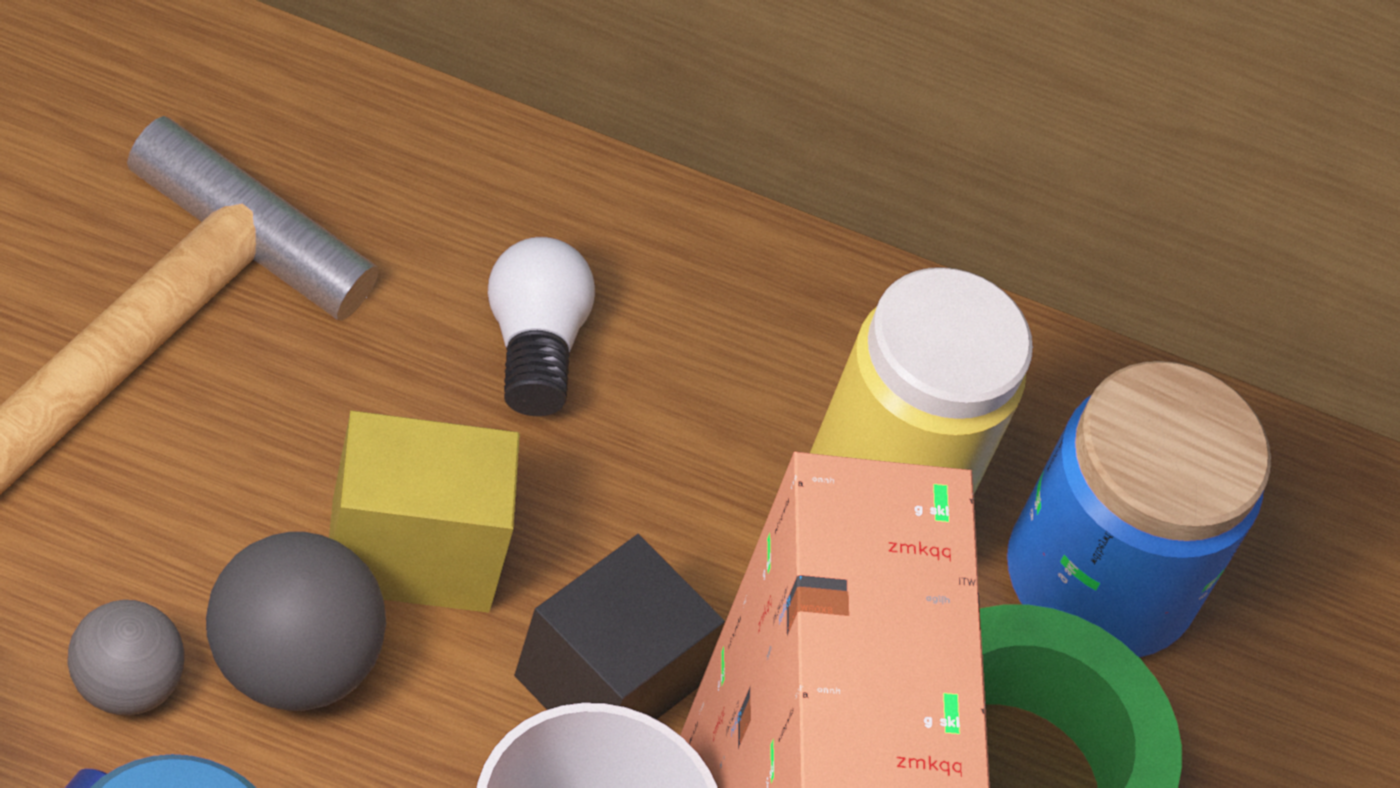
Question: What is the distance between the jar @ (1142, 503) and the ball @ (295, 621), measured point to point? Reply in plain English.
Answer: The jar @ (1142, 503) and the ball @ (295, 621) are 0.32m apart.

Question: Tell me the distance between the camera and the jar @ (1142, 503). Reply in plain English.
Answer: Relative to the camera, the jar @ (1142, 503) sits at a depth of 1.30m.

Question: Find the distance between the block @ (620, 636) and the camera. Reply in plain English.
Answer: The distance between the camera and the block @ (620, 636) comes out to 1.29m.

